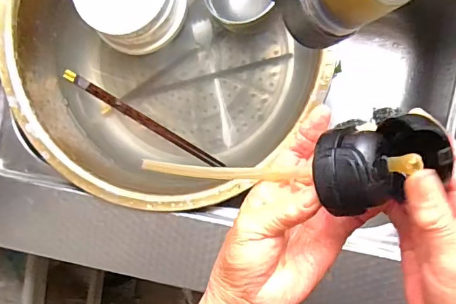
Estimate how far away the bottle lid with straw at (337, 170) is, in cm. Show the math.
Edge pixels: (153, 172), (424, 112)
Actual size ≈ 20.0 cm
Size in pixels = √((424 - 153)² + (172 - 112)²) = 278 px
Focal length ≈ 450 px
Depth = focal length × actual size / size in pixels = 450 × 20.0 / 278 = 32.4 cm
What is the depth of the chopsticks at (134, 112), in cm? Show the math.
Edge pixels: (63, 72), (222, 167)
Actual size ≈ 24.2 cm
Size in pixels = √((222 - 63)² + (167 - 72)²) = 185 px
Depth = focal length × actual size / size in pixels = 450 × 24.2 / 185 = 58.9 cm
